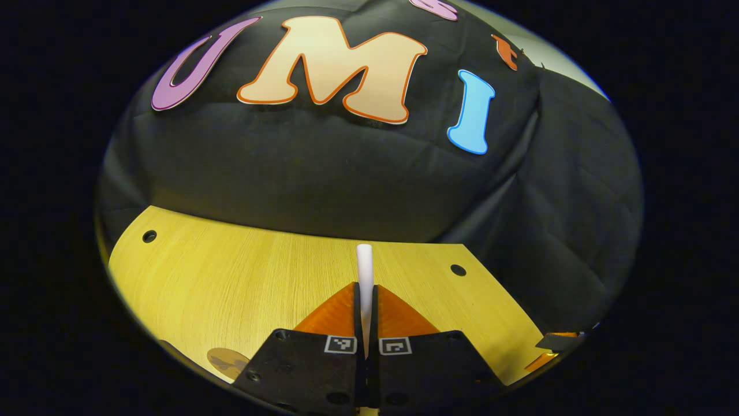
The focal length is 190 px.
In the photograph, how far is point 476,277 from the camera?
46.7 cm

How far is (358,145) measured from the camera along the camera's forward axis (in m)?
0.358

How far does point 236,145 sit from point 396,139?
0.339 metres

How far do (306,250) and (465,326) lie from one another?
0.415m

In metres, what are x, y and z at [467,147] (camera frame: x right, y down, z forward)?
(0.274, -0.200, 0.433)

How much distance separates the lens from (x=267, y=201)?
37.5 centimetres

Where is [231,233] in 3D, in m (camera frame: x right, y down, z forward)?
(-0.333, 0.061, 0.356)

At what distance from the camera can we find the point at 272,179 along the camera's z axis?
13.65 inches

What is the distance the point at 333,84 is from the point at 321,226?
1.228 feet

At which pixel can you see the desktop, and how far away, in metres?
[231, 277], 0.255 metres

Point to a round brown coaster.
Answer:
(228, 361)

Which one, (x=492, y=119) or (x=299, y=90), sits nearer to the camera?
(x=299, y=90)

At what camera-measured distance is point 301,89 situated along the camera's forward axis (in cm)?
25.3

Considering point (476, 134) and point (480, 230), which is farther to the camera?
point (480, 230)

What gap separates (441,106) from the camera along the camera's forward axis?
347 mm

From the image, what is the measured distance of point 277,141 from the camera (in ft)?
0.997

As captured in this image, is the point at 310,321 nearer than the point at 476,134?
Yes

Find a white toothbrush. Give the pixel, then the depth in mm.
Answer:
[364,263], 138 mm

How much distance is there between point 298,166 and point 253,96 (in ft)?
0.636

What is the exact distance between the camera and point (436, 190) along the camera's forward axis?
1.615 feet
